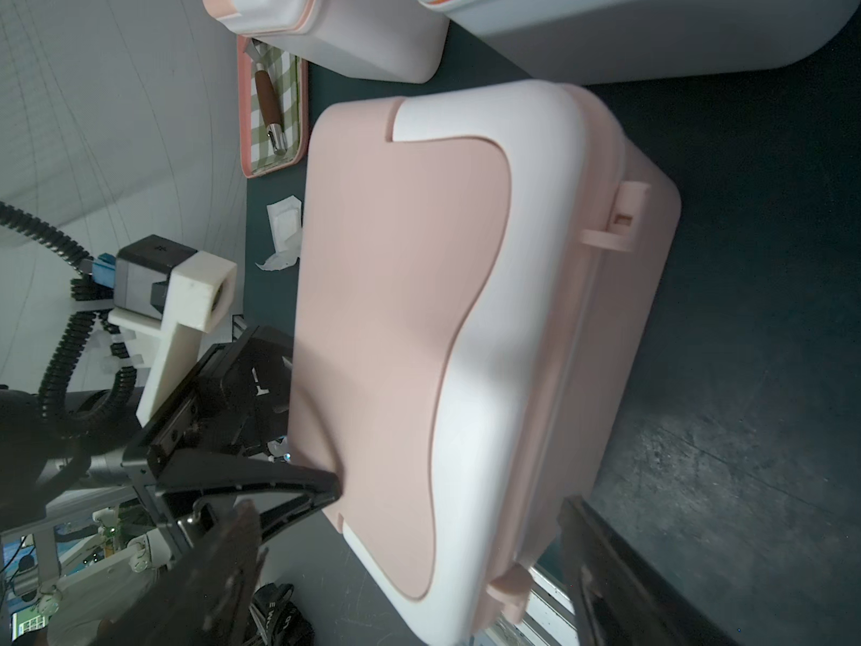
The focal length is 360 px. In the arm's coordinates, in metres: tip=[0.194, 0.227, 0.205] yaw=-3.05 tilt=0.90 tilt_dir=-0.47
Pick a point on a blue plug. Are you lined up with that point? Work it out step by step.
Blue plug: at (103, 267)
Where the gripper would land if it went straight down: (505, 466)
Gap right in the picture ≈ -0.172 m
Gap up in the picture ≈ 0.070 m
Picture right, in the arm's axes = (cos(yaw), sin(yaw)) = (cos(-3.05), sin(-3.05)) = (-0.996, -0.091)
Picture up, in the arm's axes = (-sin(yaw), cos(yaw)) = (0.091, -0.996)
Move = gap right × picture right + gap up × picture up = -0.172 × (-0.996, -0.091) + 0.070 × (0.091, -0.996) = (0.178, -0.054) m
Goal = tip + move = (0.194, 0.227) + (0.178, -0.054) = (0.372, 0.173) m
Length of the move = √(0.178² + (-0.054)²) = 0.186 m
Lined up (within 0.02 m)? 0.186 ≥ 0.02, so no
